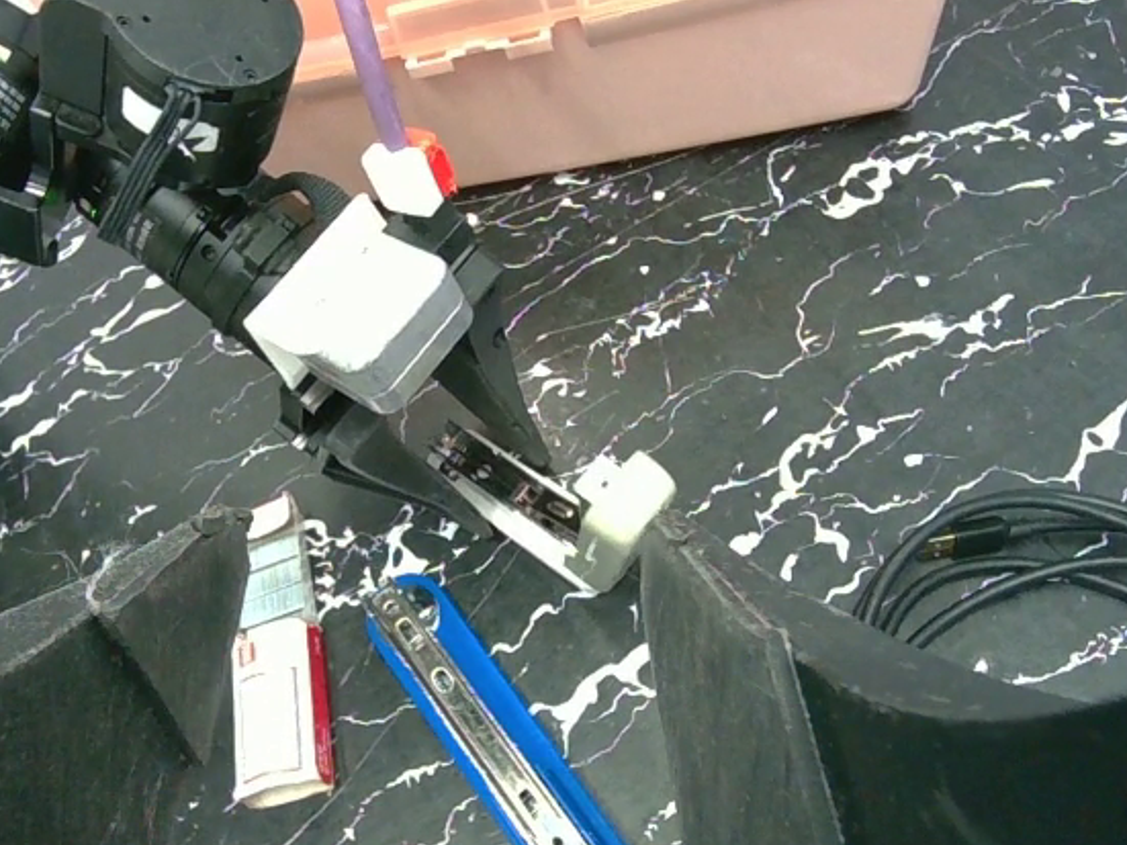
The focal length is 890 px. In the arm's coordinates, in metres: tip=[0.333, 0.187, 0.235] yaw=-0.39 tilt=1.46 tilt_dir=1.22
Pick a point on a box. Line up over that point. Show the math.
Box: pixel (594, 43)
Spot straight below the gripper: (619, 783)
Error right in the image: about 0.030 m, ignoring height (the point only appears left of the landing spot because of the viewpoint)
Error up in the image: about 0.289 m
Image right, in the arm's axes = (cos(yaw), sin(yaw)) = (cos(-0.39), sin(-0.39)) = (0.925, -0.380)
Image up, in the arm's axes = (-sin(yaw), cos(yaw)) = (0.380, 0.925)
Move = error right * image right + error up * image up = 0.030 * (0.925, -0.380) + 0.289 * (0.380, 0.925) = (0.138, 0.256) m
New position = tip + move = (0.333, 0.187) + (0.138, 0.256) = (0.471, 0.443) m
Distance to move = sqrt(0.138^2 + 0.256^2) = 0.291 m
Lined up to begin with (within 0.02 m)? 0.291 >= 0.02, so no
